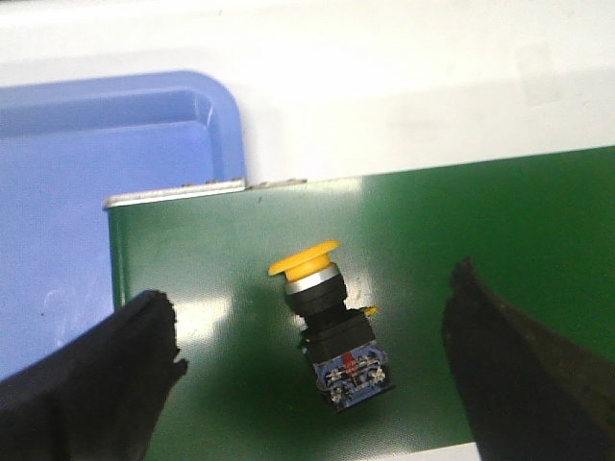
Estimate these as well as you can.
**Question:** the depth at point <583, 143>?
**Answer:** around 35.2 centimeters

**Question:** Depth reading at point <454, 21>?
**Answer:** around 36.8 centimeters

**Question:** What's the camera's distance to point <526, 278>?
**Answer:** around 26.3 centimeters

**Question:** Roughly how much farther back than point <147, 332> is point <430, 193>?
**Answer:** around 17.0 centimeters

